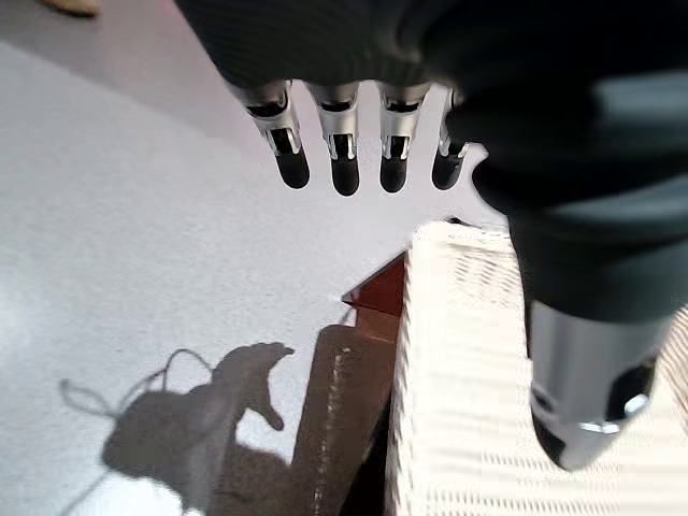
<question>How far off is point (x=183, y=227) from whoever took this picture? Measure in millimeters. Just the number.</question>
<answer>546</answer>
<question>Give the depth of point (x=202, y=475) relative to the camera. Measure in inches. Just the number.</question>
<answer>16.2</answer>
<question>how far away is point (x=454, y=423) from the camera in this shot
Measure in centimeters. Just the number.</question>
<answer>29.9</answer>
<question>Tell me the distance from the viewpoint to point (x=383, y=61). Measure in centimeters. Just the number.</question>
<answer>7.2</answer>
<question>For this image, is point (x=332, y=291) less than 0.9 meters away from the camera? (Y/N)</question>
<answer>Y.</answer>
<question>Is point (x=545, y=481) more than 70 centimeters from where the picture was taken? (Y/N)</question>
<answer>N.</answer>
